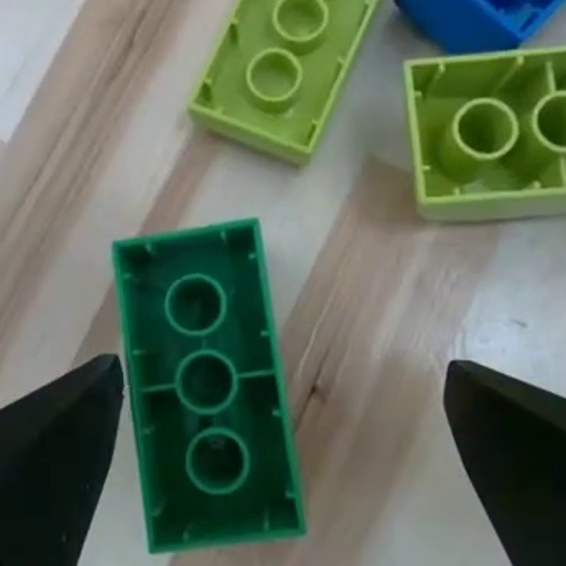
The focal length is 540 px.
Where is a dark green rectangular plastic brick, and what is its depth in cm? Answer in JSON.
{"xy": [204, 367], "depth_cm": 11.3}
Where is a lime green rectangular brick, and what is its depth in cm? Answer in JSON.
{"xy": [285, 55], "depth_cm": 12.5}
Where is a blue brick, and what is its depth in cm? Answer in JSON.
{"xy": [471, 20], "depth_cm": 11.8}
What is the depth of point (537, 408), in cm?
8.1
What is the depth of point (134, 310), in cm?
11.5
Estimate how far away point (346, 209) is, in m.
0.135
